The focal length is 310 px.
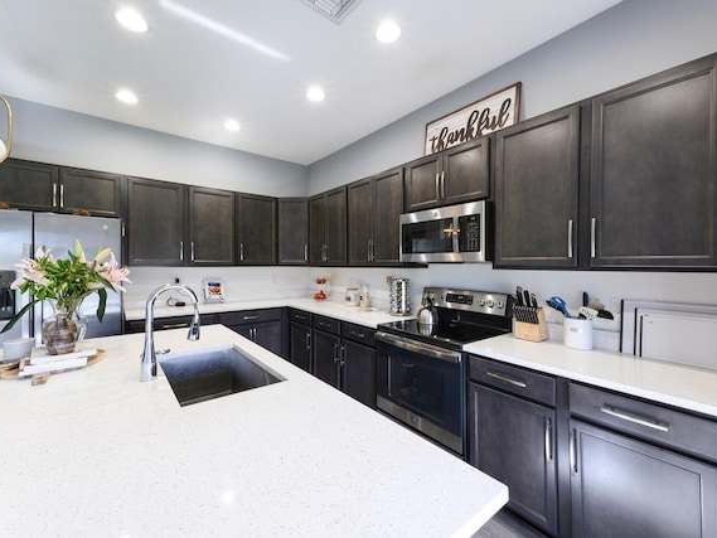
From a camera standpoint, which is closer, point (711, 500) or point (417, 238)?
point (711, 500)

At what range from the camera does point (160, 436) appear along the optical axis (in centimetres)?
86

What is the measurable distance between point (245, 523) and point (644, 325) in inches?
81.6

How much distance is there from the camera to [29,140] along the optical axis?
277cm

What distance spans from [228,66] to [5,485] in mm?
2541

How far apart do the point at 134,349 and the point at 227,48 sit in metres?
2.00

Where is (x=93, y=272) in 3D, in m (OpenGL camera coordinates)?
(-1.21, -0.02, -1.39)

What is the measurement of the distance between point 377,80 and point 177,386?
8.34 feet

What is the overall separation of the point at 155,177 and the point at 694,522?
4583mm

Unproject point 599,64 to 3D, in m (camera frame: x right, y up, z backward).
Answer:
(1.44, 1.23, -1.91)

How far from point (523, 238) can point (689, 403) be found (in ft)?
3.38

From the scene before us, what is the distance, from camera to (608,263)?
62.7 inches

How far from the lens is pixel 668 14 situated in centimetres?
167

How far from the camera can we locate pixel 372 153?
3547 millimetres

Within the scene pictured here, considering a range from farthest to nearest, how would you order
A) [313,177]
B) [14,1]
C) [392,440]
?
[313,177] > [14,1] > [392,440]

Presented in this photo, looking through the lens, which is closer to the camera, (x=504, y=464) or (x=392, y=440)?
(x=392, y=440)

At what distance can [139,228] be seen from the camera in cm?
303

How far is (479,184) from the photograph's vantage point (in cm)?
216

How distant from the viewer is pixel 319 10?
176 centimetres

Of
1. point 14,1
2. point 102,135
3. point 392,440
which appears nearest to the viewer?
point 392,440

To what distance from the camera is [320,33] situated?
6.43ft

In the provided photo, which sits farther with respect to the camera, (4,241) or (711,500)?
(4,241)

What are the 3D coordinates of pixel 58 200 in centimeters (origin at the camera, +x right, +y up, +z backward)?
(-264, 60, -266)
